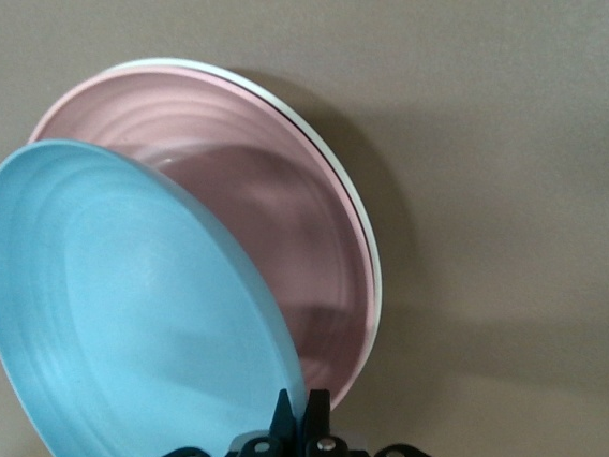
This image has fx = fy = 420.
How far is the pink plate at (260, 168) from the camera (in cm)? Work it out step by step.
Physical span ≈ 16.2 cm
Edge pixels: (103, 73), (377, 318)
Apparent span = sqrt((377 - 103)^2 + (318 - 73)^2) = 368 px
Distance = focal length * physical span / apparent span = 420 * 16.2 / 368 = 18.5 cm
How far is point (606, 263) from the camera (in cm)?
17.6
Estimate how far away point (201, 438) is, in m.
0.196
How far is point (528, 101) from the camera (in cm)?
16.3
